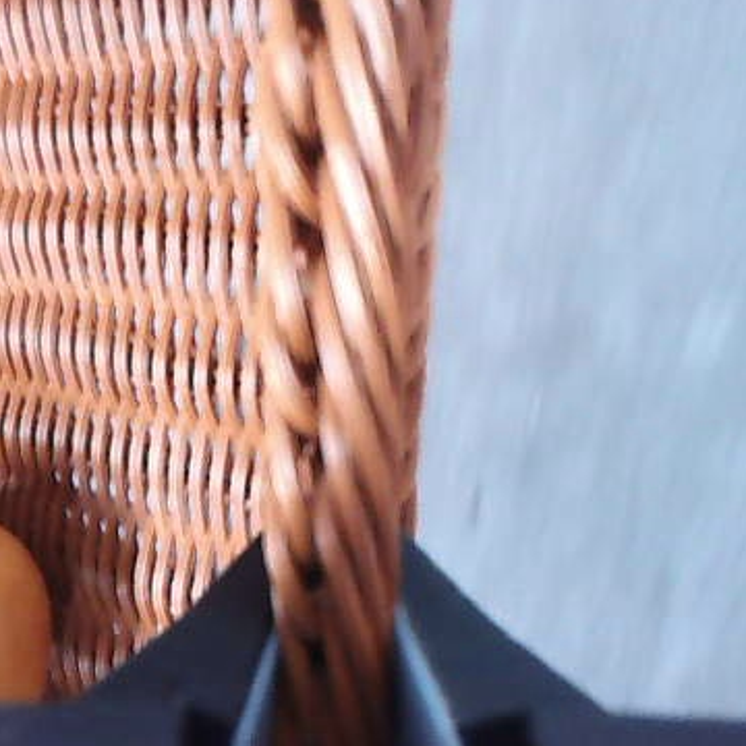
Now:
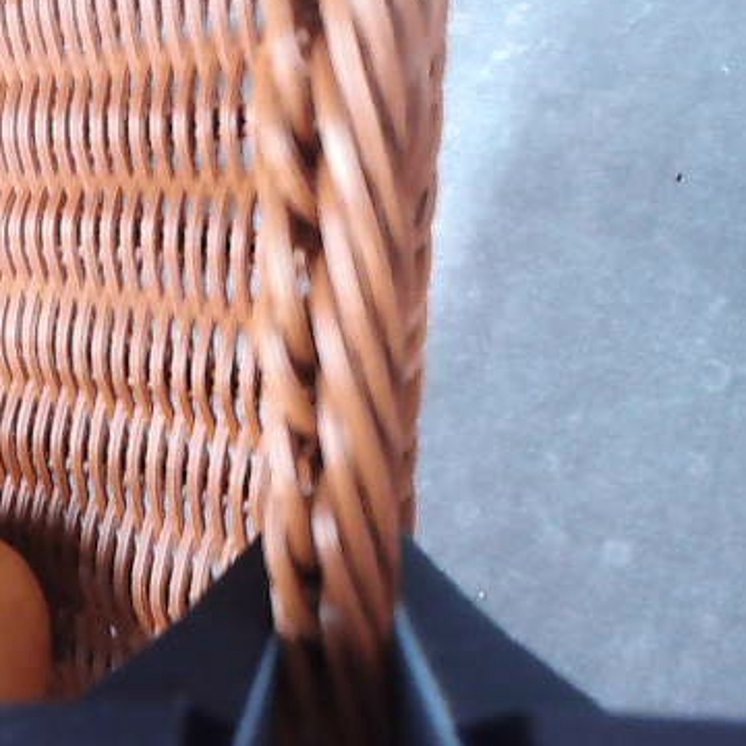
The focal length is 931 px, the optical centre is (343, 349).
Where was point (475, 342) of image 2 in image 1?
[483, 108]
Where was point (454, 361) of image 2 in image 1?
[459, 139]
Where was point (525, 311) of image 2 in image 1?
[543, 52]
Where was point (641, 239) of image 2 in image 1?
out of view
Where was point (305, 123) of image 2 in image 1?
moved
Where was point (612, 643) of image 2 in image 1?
[715, 470]
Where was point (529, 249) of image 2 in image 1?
out of view
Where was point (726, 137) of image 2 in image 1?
out of view
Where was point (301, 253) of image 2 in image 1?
moved
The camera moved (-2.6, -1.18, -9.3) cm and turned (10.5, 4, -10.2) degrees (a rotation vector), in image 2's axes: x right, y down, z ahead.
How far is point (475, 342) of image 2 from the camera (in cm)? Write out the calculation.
Match in image 1: (483, 108)
Lens distortion: small
Corrected for the turn = (483, 108) rotated by (-10.5, -4, 10.2) degrees = (438, 306)
Parallax in x = 438 - 475 = -37 px
Pixels from centre = 438 - 343 = 95 px
Depth = (focal length · move right - pixels from centre · move ahead) / parallax = (931 · (-2.6) - 95 · (-9.3)) / (-37) = (-2420.6 - (-883.5)) / (-37) = -1537.1 / (-37) = 41.5 cm
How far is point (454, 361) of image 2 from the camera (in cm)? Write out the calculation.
Match in image 1: (459, 139)
Lens distortion: small
Corrected for the turn = (459, 139) rotated by (-10.5, -4, 10.2) degrees = (411, 330)
Parallax in x = 411 - 454 = -43 px
Pixels from centre = 411 - 343 = 68 px
Depth = (focal length · move right - pixels from centre · move ahead) / parallax = (931 · (-2.6) - 68 · (-9.3)) / (-43) = (-2420.6 - (-632.4)) / (-43) = -1788.2 / (-43) = 41.6 cm
